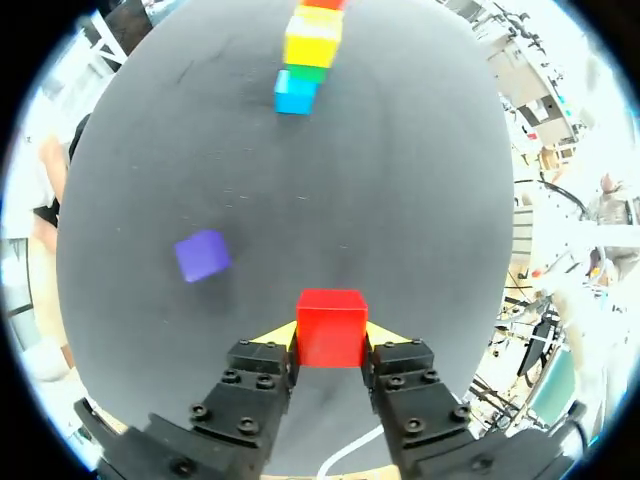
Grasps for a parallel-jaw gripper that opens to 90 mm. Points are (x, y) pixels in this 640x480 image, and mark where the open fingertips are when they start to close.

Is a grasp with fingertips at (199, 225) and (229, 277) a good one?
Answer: Yes

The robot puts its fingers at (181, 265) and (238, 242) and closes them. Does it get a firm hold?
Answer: Yes

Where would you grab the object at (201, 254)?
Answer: [[170, 269], [253, 235]]

